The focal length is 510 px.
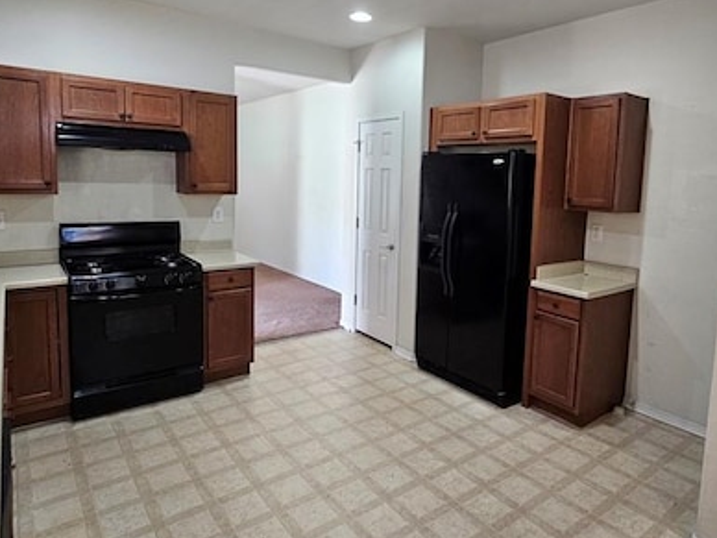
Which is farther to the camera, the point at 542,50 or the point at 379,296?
the point at 379,296

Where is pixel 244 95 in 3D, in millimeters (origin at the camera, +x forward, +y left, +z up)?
(7250, 1605, 2529)

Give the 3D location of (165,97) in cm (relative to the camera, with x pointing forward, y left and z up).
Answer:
(356, 133, 121)

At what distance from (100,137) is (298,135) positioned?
12.2 feet

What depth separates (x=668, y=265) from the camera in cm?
309

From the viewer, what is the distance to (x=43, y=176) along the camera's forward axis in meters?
3.29

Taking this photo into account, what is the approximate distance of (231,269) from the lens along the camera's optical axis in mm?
3698

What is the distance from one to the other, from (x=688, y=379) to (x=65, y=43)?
4.61m

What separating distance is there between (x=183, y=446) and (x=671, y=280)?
123 inches

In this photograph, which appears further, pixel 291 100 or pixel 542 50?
pixel 291 100

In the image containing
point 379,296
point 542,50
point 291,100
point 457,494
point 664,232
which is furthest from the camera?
point 291,100

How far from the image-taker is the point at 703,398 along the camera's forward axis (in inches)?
119

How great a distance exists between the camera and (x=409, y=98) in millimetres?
3997

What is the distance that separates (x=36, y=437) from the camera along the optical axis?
3109 mm

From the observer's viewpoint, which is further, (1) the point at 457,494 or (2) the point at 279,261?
(2) the point at 279,261

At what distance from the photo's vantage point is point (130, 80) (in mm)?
3665

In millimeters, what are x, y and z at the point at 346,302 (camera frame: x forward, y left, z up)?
(5134, 97, -308)

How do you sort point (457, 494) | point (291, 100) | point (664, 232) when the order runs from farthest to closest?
point (291, 100), point (664, 232), point (457, 494)

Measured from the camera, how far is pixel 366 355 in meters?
4.43

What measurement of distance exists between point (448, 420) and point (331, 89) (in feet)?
13.7

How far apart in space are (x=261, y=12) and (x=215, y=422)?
286 centimetres

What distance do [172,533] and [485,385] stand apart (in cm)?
210

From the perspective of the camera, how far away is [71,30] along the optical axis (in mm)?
3428
